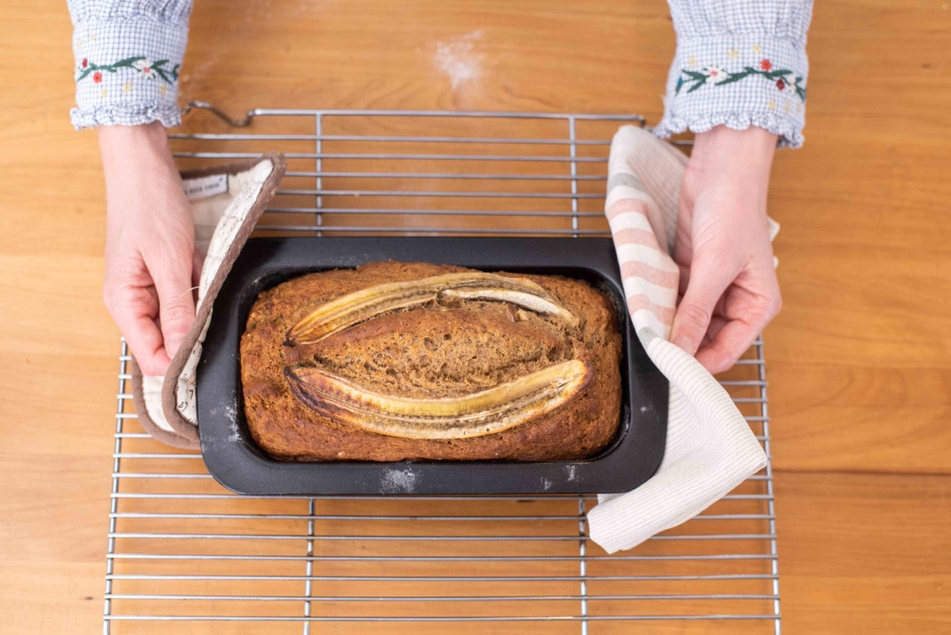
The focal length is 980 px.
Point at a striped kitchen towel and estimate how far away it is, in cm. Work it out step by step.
Pixel: (695, 391)
Edge pixels: (641, 129), (683, 521)
Size in pixels = √((683 − 641)² + (521 − 129)²) = 394 px
True size ≈ 24.1 cm
Depth = focal length × true size / size in pixels = 980 × 24.1 / 394 = 59.9 cm
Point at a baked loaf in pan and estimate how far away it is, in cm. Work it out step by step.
Pixel: (432, 367)
Edge pixels: (241, 364), (617, 367)
Size in pixels = √((617 − 241)² + (367 − 364)²) = 376 px
True size ≈ 22.1 cm
Depth = focal length × true size / size in pixels = 980 × 22.1 / 376 = 57.6 cm
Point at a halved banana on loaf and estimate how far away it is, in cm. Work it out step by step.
Pixel: (438, 411)
Edge pixels: (302, 402), (590, 379)
Size in pixels = √((590 − 302)² + (402 − 379)²) = 289 px
True size ≈ 16.6 cm
Depth = focal length × true size / size in pixels = 980 × 16.6 / 289 = 56.3 cm
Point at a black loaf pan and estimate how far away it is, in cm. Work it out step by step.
Pixel: (418, 477)
Edge pixels: (198, 367), (666, 390)
Size in pixels = √((666 − 198)² + (390 − 367)²) = 469 px
True size ≈ 28.2 cm
Depth = focal length × true size / size in pixels = 980 × 28.2 / 469 = 58.9 cm
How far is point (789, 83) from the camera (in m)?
0.640
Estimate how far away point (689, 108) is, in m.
0.649
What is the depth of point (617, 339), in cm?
60.9
